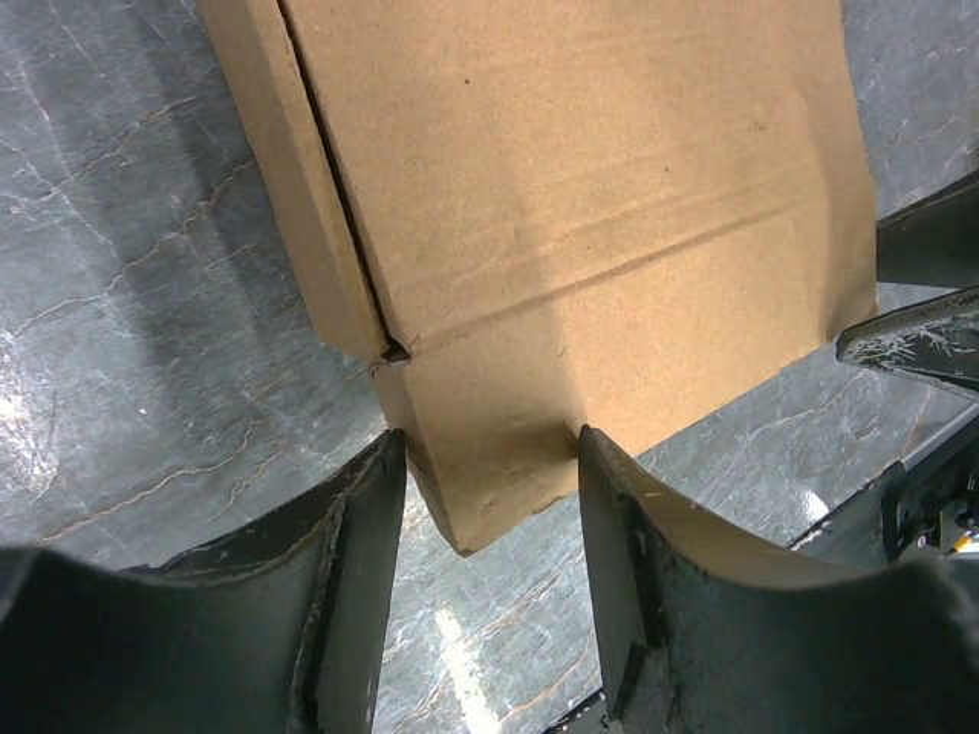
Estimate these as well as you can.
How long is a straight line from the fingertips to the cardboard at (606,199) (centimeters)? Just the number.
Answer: 6.7
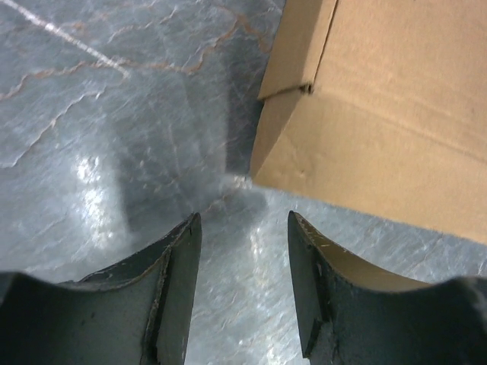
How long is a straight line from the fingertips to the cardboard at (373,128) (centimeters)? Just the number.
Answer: 7.3
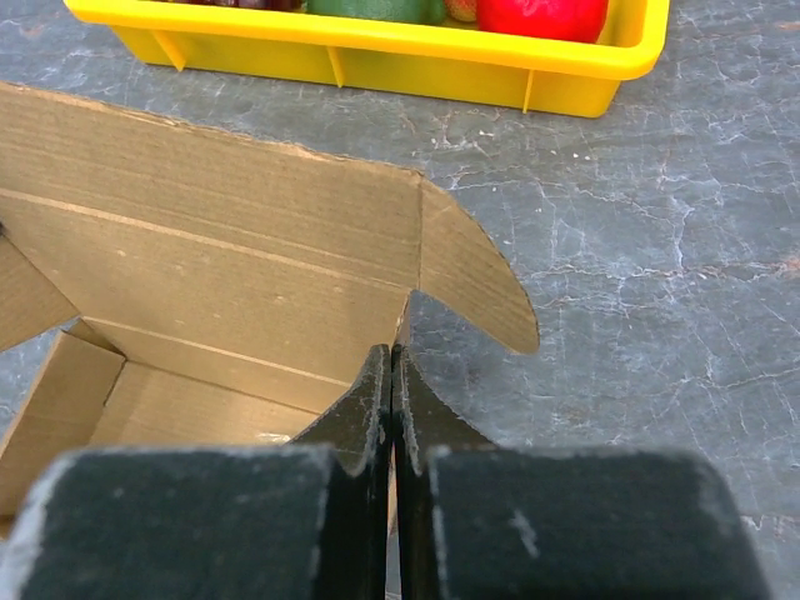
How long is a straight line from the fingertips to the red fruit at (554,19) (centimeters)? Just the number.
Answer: 22.8
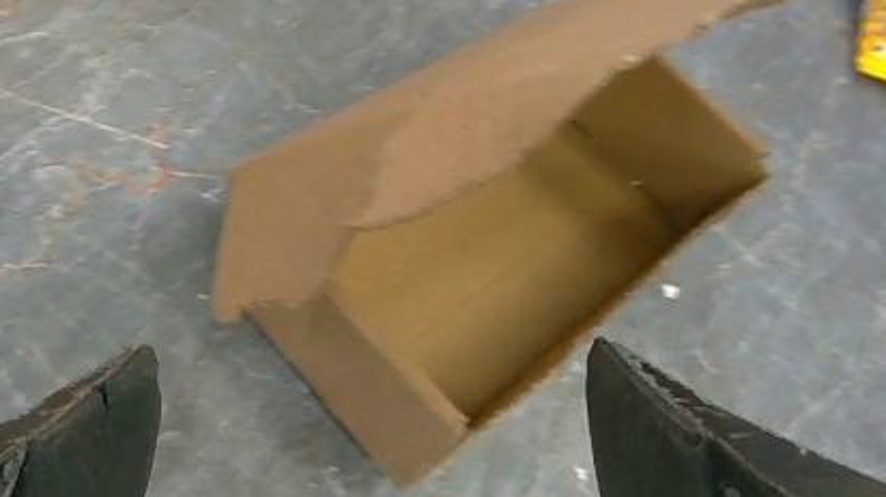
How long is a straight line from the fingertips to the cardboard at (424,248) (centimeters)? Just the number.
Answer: 16.9
